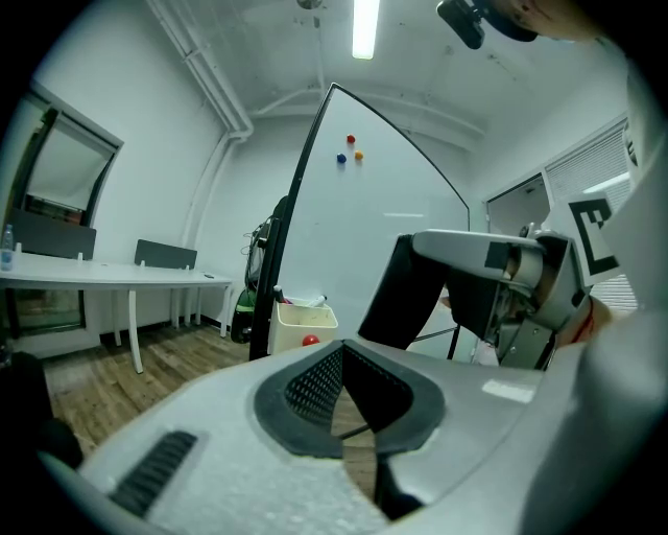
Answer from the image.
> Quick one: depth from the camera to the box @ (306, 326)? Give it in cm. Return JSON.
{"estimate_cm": 26.5}
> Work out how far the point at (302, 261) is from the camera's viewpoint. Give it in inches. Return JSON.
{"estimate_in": 14.3}
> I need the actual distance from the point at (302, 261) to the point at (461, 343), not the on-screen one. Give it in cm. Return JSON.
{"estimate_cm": 209.6}
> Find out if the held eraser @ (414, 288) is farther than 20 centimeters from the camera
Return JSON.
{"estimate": false}
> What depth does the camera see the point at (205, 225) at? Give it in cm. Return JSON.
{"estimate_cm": 175.7}
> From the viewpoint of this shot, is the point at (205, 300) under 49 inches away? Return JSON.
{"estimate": false}
